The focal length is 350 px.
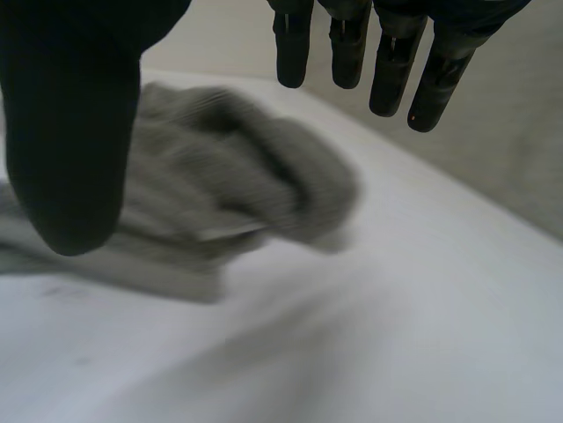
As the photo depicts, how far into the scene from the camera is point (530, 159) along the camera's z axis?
1.869 ft

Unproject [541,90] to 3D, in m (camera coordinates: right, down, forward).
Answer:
(0.418, -0.188, 0.545)

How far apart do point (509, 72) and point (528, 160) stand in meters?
0.150

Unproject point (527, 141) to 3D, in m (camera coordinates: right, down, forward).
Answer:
(0.412, -0.111, 0.569)

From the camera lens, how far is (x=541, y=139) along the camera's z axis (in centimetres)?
55.5

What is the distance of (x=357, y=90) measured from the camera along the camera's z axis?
78.3 centimetres

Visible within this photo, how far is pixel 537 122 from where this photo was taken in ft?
1.824

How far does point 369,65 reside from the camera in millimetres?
753

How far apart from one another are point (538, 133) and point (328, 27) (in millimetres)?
499

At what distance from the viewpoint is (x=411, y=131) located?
0.709 meters

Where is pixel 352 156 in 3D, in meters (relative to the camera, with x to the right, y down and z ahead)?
(0.135, -0.096, 0.636)

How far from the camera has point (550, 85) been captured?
1.762ft

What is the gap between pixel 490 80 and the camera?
593 mm

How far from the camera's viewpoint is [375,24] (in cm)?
72.6
